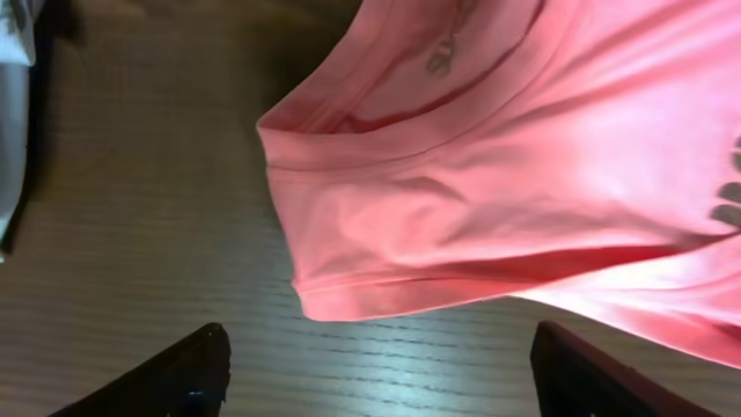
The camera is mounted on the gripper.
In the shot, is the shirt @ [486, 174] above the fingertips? Yes.
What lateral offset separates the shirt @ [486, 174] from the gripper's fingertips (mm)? I'd say 49 mm right.
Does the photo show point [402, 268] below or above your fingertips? Point [402, 268] appears above the fingertips in the photo.
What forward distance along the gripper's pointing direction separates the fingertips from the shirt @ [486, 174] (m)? Around 0.080 m to go.
